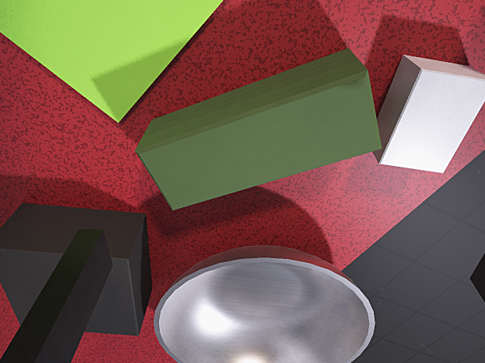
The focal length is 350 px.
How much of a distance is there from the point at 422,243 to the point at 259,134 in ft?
0.448

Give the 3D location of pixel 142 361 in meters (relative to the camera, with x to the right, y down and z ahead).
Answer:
(-0.082, 0.148, 0.288)

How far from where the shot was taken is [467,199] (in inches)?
7.45

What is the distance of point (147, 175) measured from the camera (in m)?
0.183

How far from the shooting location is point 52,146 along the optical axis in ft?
0.573

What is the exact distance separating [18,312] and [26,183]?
0.072 metres

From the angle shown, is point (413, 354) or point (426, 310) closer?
point (426, 310)

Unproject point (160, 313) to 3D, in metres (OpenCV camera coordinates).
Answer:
(-0.045, 0.073, 0.194)

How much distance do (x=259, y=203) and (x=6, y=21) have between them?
0.451 feet

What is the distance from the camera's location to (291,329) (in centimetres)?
24.3

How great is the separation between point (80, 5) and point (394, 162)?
0.142 m

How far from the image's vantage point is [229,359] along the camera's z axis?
0.791 feet

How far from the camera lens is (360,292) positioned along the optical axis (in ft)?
0.589

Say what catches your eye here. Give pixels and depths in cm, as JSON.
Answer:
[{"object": "bowl", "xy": [264, 314], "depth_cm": 24.1}, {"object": "box", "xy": [46, 241], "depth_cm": 17.3}, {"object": "block", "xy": [263, 132], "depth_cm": 13.2}]

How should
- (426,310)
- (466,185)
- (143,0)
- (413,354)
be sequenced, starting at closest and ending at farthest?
(143,0)
(466,185)
(426,310)
(413,354)

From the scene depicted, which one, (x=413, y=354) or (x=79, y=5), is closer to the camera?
(x=79, y=5)

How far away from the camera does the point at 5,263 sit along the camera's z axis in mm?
171

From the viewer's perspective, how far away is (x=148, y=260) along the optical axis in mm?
213
